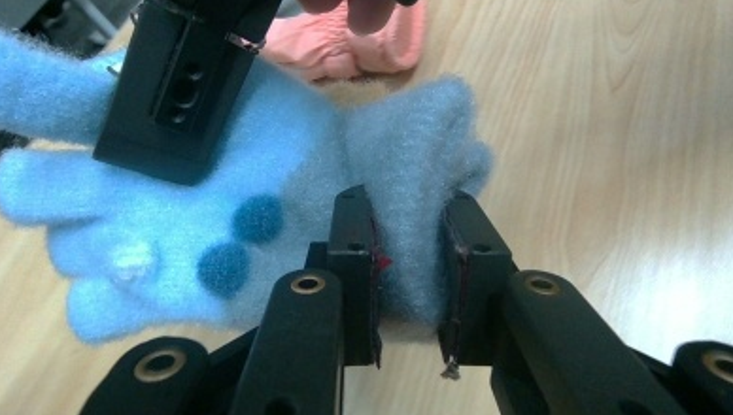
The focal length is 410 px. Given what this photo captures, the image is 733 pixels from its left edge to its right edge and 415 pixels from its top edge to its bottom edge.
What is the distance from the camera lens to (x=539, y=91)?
0.853 ft

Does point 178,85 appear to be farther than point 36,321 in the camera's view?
No

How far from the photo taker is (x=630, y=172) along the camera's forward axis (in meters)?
0.221

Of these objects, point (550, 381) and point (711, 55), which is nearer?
point (550, 381)

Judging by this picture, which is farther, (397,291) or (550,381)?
(397,291)

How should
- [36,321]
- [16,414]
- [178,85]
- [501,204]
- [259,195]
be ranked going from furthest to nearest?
[36,321] > [16,414] > [501,204] > [259,195] > [178,85]

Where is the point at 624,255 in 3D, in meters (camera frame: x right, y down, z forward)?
(0.128, 0.024, 0.203)

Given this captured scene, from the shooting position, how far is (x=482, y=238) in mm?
78

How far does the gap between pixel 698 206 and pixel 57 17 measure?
8.013 ft

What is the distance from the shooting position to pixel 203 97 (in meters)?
0.080

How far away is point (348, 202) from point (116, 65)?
6.6 centimetres

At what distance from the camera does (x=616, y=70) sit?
0.827ft

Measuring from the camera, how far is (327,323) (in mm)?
60

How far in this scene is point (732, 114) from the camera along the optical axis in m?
0.221

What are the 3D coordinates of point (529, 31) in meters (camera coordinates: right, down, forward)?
(0.114, -0.123, 0.285)

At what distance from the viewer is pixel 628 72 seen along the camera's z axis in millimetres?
249

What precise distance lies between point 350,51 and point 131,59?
21.3cm

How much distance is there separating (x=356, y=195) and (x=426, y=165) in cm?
1.8

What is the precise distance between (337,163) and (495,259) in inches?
1.89

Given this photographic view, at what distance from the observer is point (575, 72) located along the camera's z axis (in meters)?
0.259

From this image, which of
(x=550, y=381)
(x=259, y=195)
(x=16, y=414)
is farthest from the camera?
(x=16, y=414)

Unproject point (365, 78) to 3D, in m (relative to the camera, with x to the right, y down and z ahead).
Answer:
(-0.001, -0.096, 0.305)

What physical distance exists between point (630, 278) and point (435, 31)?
215 mm
